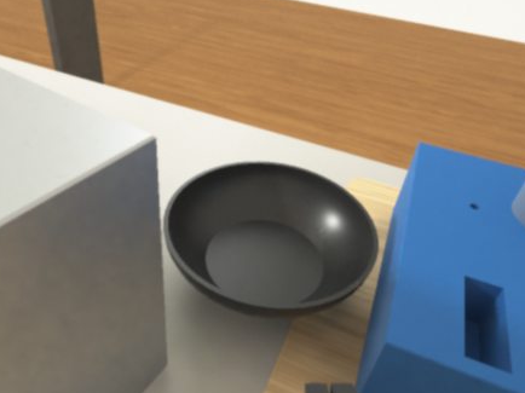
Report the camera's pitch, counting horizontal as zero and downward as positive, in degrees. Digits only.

38

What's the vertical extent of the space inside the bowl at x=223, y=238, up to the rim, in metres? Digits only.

0.03

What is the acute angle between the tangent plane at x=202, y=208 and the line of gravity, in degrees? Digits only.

39

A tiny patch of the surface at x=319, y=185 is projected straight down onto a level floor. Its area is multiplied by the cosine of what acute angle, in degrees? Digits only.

75

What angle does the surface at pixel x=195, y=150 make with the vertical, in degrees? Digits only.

90

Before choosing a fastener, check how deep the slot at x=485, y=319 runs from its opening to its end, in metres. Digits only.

0.02

